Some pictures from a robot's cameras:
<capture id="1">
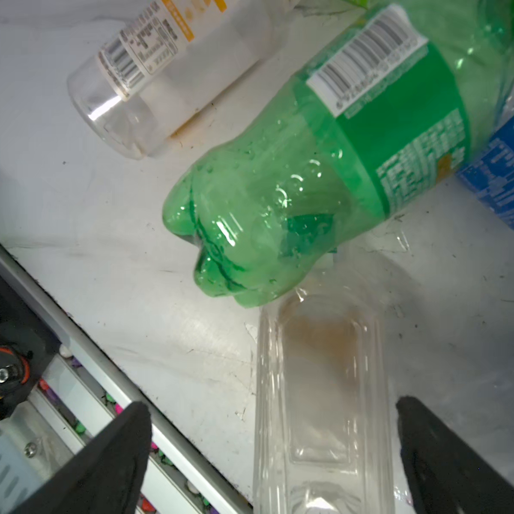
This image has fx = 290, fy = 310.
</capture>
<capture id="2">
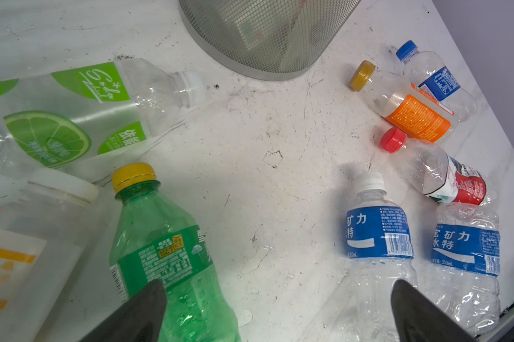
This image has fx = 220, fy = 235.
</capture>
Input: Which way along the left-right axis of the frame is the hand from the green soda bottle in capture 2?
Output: right
